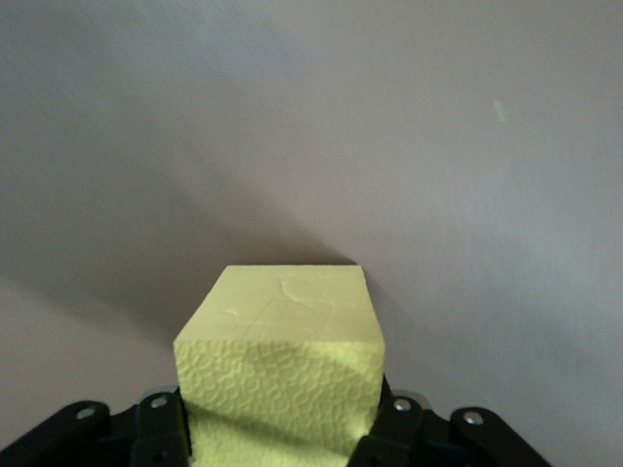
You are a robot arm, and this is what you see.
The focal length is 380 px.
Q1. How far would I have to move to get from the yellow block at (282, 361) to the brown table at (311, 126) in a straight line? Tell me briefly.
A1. My estimate is 0.093 m.

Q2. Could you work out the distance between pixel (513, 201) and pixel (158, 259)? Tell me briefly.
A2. Around 0.157 m, point to point.

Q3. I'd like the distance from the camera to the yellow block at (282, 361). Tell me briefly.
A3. It's roughly 0.110 m from the lens.

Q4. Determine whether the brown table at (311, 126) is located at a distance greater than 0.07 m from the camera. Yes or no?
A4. yes

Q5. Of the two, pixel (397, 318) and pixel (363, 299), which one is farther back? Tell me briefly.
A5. Pixel (397, 318).

